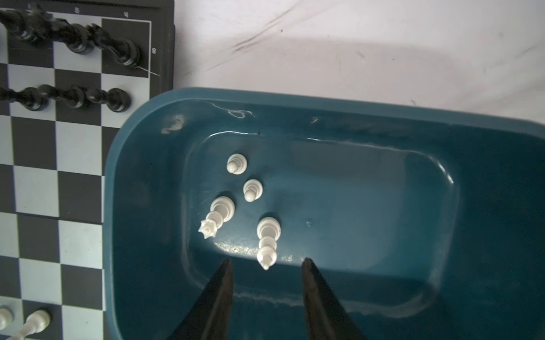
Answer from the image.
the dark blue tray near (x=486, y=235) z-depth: 13 centimetres
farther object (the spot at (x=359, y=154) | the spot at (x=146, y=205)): the spot at (x=359, y=154)
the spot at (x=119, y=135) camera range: 10 centimetres
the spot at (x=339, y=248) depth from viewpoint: 16 centimetres
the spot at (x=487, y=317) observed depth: 13 centimetres
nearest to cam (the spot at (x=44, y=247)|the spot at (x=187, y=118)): the spot at (x=187, y=118)
